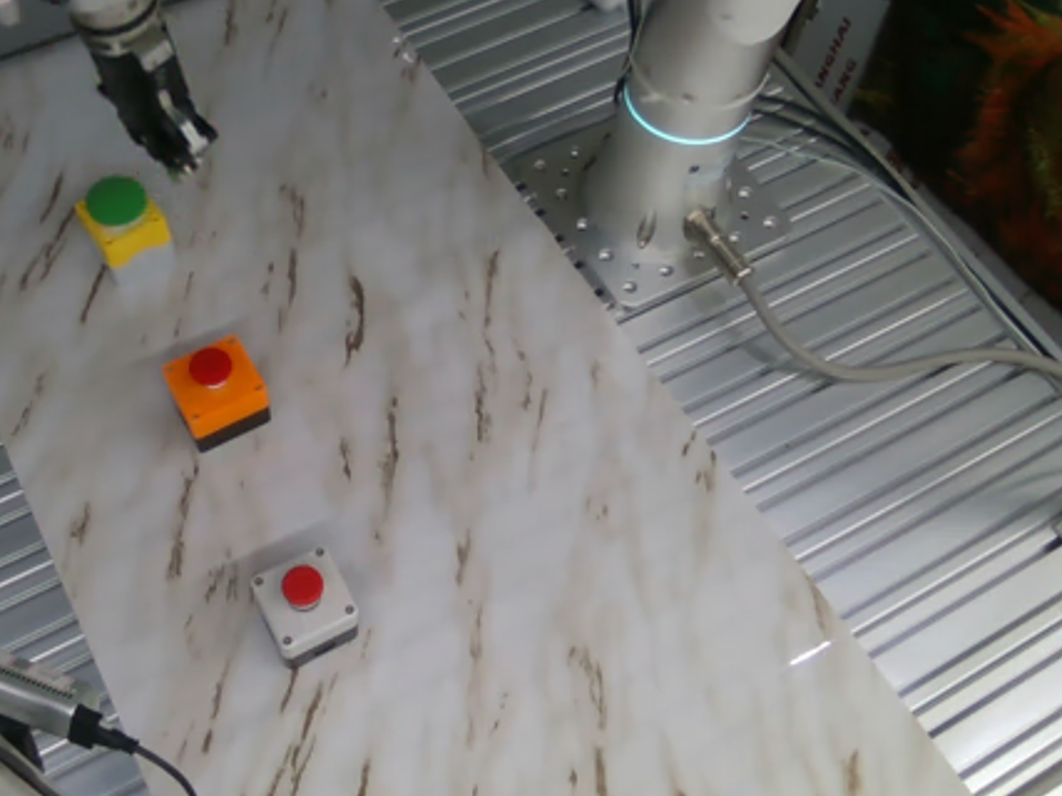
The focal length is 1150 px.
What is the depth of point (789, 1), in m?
0.959
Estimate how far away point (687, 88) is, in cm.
103.5
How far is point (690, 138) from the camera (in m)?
1.088
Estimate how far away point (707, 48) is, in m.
0.991
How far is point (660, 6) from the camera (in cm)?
100.9
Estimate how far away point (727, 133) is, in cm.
109.3
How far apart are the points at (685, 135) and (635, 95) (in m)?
0.061
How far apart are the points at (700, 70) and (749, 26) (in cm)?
6.1
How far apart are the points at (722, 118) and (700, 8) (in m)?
0.133
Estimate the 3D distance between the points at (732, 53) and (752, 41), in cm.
1.9
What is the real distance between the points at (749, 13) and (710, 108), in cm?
11.4
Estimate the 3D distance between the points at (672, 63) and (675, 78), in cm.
1.5
